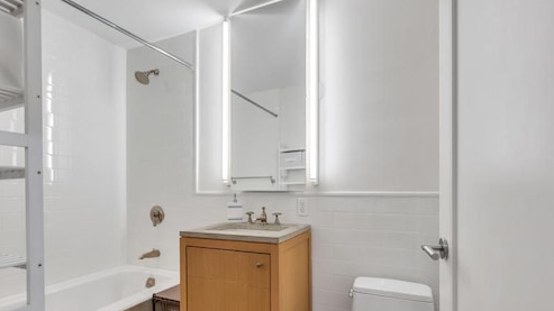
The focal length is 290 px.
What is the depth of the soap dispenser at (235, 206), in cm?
210.4
